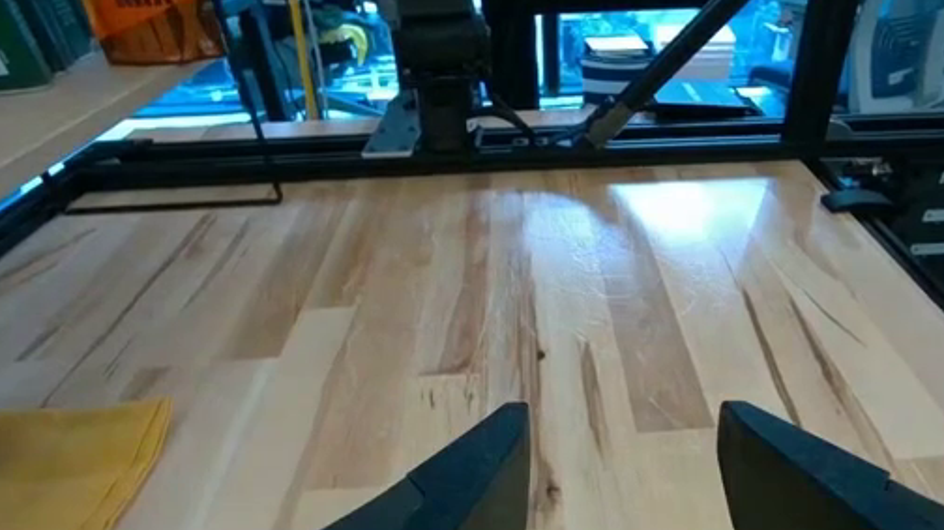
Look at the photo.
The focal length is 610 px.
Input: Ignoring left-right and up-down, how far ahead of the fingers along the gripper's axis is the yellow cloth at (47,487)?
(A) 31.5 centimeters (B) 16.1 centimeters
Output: B
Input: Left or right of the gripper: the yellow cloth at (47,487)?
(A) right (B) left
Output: B
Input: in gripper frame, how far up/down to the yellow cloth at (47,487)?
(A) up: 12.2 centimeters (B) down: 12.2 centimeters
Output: B
